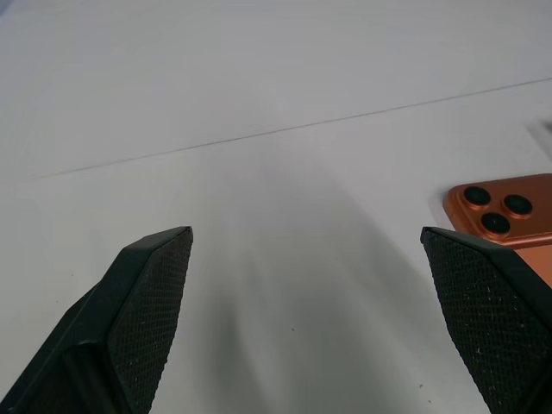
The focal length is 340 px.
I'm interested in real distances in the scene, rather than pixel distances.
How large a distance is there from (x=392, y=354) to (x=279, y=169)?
0.13 metres

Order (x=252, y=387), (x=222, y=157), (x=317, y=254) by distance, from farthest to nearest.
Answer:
(x=222, y=157) > (x=317, y=254) > (x=252, y=387)

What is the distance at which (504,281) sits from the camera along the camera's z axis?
2.61 inches

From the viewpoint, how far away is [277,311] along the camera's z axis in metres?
0.16

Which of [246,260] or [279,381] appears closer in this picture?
[279,381]

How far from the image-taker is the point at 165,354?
7.7 centimetres

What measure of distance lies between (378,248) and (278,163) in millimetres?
87

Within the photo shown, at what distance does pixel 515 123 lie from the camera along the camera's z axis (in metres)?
0.24

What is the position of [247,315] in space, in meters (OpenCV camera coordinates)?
(-0.014, 0.051, 0.161)

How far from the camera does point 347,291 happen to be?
0.17 m

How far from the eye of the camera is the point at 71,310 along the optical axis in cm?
6.3

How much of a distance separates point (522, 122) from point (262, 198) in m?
0.20

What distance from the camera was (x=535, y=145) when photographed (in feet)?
0.74

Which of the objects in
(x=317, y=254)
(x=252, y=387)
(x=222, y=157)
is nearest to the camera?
(x=252, y=387)

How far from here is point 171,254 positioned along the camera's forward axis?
83 millimetres

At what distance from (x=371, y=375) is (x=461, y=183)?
133mm

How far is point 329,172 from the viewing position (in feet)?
0.71

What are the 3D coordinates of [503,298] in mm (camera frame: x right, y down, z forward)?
(44, 18, 66)

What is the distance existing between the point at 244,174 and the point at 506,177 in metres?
0.17

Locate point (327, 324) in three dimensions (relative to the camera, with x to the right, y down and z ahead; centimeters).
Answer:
(2.3, 5.4, 15.5)

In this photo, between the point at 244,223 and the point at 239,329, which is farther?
the point at 244,223

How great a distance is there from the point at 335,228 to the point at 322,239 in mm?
11
